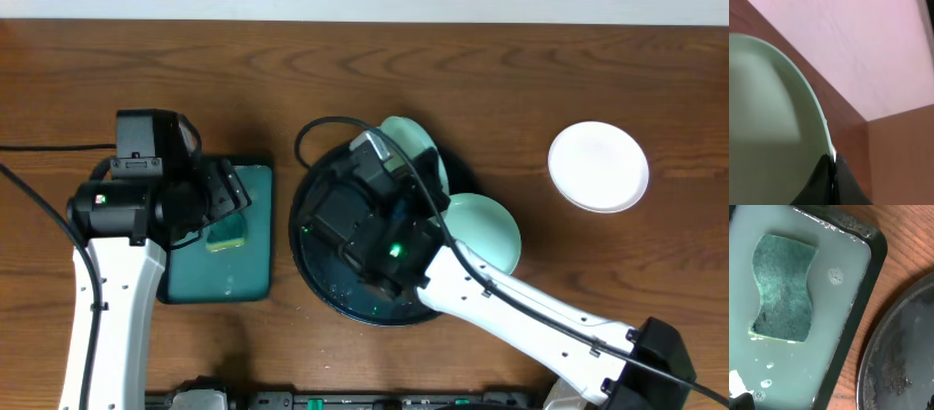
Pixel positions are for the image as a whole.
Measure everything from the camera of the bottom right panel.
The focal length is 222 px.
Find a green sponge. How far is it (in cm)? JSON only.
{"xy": [784, 288], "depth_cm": 24.9}
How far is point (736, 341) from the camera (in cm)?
26.4
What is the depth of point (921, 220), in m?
0.309
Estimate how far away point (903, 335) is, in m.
0.318
